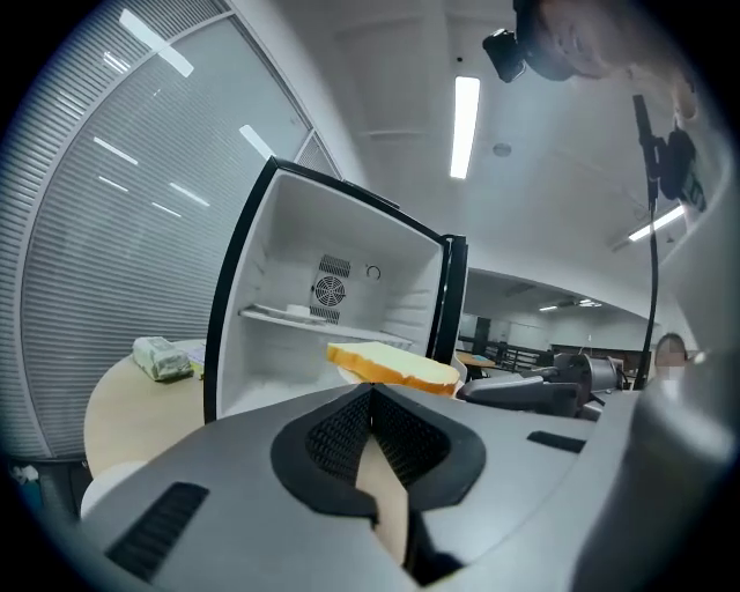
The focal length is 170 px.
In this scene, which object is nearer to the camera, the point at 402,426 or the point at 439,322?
the point at 402,426

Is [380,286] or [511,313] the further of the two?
[511,313]

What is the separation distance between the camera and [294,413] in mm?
69

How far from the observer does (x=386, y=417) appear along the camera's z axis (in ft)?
0.287

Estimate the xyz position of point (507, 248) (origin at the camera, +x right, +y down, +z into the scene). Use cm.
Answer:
(230.9, -86.0, 246.1)

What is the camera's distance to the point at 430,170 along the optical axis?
222.7 cm

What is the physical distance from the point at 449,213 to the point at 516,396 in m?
3.280

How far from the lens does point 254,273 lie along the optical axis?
0.959 ft

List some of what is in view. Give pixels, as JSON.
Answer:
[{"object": "wrapped packet", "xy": [161, 359]}, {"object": "bread slice", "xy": [393, 368]}]

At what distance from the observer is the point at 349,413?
8.3 cm

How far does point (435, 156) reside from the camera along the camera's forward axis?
195.7 centimetres

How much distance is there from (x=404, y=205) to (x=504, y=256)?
1.954 metres

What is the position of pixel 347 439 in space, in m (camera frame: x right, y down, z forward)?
(-0.012, 0.076, 0.079)

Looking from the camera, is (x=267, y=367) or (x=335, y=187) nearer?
(x=335, y=187)

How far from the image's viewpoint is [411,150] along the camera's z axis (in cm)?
196.8

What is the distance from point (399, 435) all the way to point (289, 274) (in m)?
0.446

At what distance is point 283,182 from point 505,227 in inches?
135.60

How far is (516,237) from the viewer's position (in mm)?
2387
